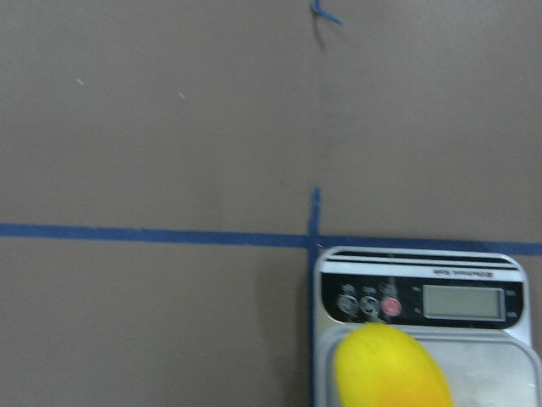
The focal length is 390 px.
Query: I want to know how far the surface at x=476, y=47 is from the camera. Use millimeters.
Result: It's roughly 307 millimeters from the lens.
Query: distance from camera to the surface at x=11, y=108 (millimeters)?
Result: The depth is 306 millimeters.
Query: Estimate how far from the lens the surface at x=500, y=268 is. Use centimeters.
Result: Roughly 27.2 centimeters from the viewpoint.
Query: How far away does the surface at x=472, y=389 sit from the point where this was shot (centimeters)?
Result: The camera is 25.7 centimeters from the surface at x=472, y=389.
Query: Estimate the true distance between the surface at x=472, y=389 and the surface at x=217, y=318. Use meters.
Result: roughly 0.180 meters
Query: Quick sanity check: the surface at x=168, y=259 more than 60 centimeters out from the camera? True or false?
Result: false
